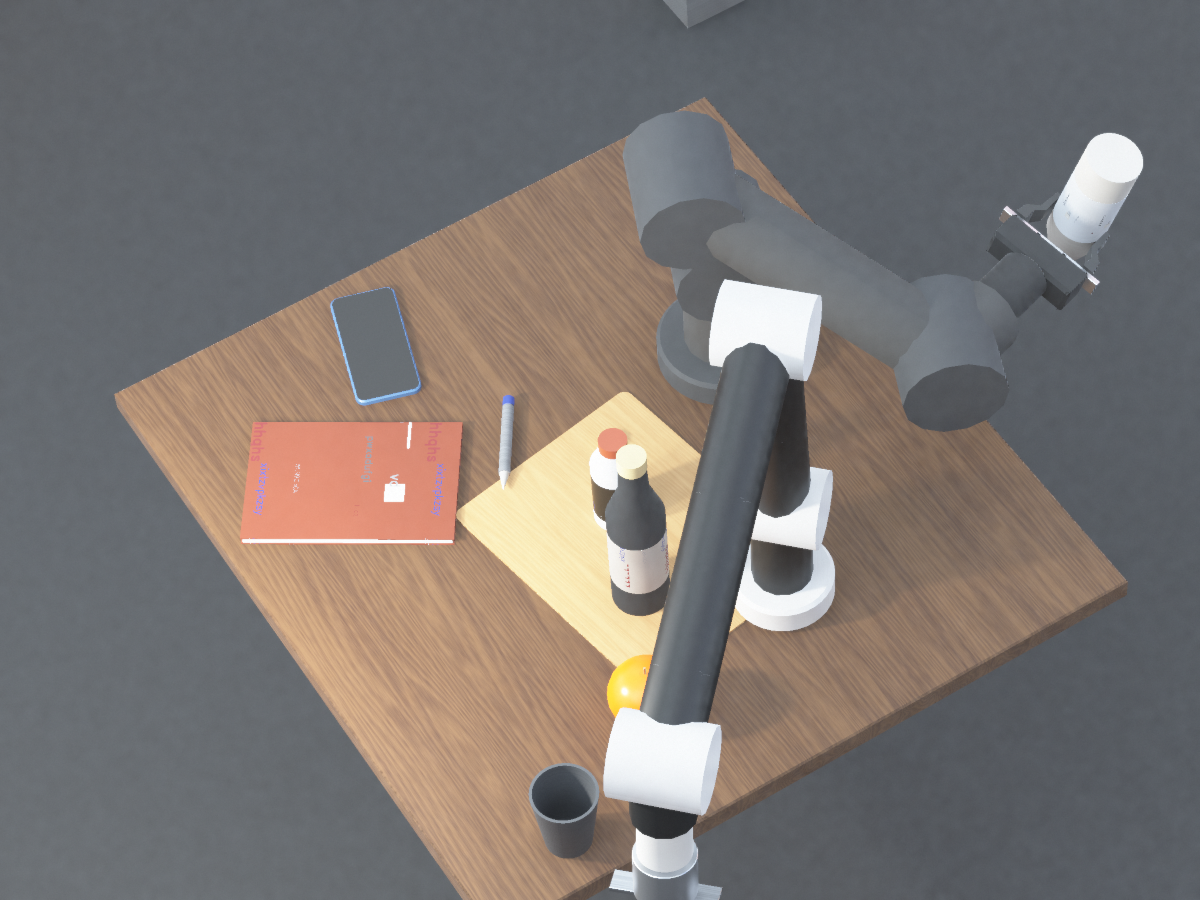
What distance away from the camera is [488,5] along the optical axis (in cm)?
559.8

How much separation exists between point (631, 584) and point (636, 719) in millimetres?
508

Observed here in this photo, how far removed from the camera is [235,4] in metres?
5.62

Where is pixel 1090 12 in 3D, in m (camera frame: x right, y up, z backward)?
(0.667, 0.595, -5.535)

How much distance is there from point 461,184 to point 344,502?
126.1 cm

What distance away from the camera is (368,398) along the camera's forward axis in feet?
14.10

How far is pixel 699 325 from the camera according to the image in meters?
4.23

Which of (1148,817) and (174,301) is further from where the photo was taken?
(174,301)

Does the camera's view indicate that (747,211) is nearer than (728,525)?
No

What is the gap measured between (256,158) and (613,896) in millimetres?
1248

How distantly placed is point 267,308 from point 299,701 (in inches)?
24.25

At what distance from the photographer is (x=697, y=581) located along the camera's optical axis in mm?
3619

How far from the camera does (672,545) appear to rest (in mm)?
4172

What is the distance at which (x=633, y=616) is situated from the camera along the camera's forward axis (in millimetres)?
4122

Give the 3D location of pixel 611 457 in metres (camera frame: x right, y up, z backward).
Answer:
(0.012, -0.008, -4.098)

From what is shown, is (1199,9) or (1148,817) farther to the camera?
(1199,9)

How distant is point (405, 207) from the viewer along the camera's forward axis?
17.677ft
